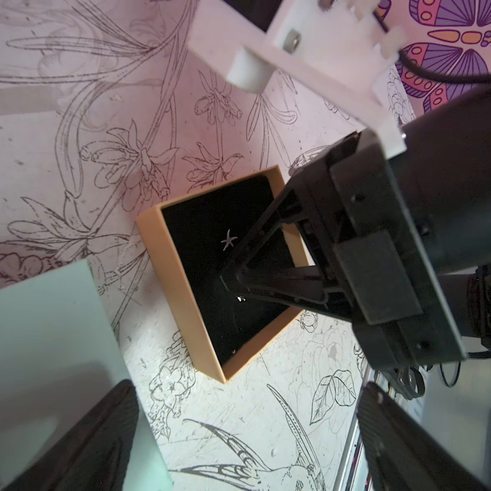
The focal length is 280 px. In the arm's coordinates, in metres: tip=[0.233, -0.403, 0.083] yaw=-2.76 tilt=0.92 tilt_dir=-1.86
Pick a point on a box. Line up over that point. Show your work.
Box: at (193, 227)
Going straight down, the gripper lands at: (165, 362)
Offset right in the picture ≈ 0.000 m
Offset up in the picture ≈ 0.066 m
Picture right, in the arm's axes = (cos(yaw), sin(yaw)) = (cos(-2.76), sin(-2.76)) = (-0.928, -0.372)
Picture up, in the arm's axes = (-sin(yaw), cos(yaw)) = (0.372, -0.928)
Move = offset right · picture right + offset up · picture up = 0.000 · (-0.928, -0.372) + 0.066 · (0.372, -0.928) = (0.025, -0.061) m
New position = tip + move = (0.233, -0.403) + (0.025, -0.061) = (0.258, -0.464) m
Distance to move = √(0.025² + (-0.061)²) = 0.066 m
Lined up before moving (within 0.02 m)? 0.066 ≥ 0.02, so no
